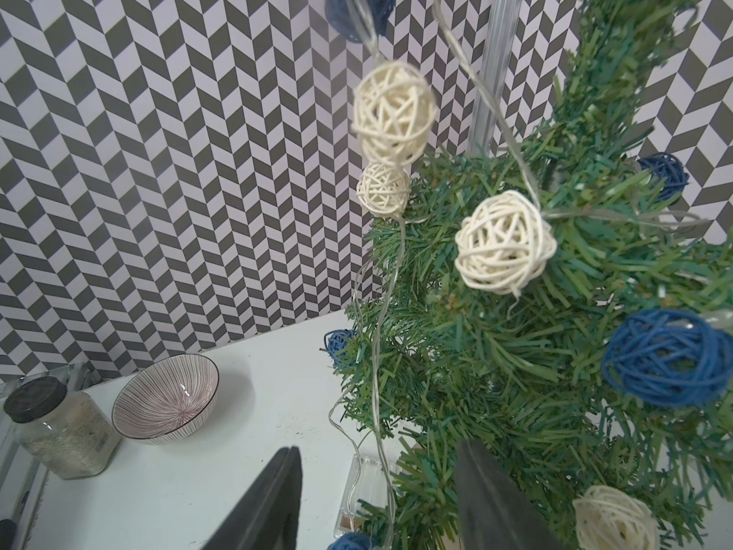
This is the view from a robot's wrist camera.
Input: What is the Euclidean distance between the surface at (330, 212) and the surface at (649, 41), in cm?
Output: 43.9 cm
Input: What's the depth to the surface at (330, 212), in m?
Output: 0.526 m
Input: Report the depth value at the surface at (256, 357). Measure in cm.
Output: 48.2 cm
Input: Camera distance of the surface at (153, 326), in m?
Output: 0.463 m
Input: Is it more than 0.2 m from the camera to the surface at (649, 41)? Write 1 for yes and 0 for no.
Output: 0
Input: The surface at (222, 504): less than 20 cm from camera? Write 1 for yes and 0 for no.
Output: 0
